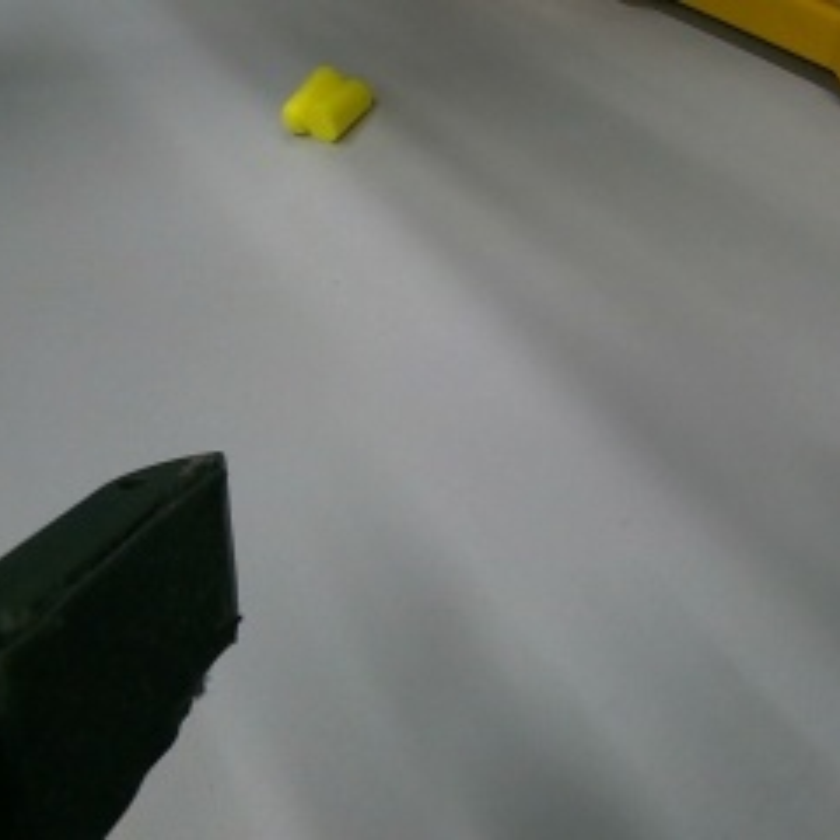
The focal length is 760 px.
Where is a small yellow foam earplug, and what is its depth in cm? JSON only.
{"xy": [330, 103], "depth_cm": 24.3}
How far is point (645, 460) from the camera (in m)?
0.160
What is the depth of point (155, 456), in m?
0.178
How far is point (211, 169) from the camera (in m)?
0.247
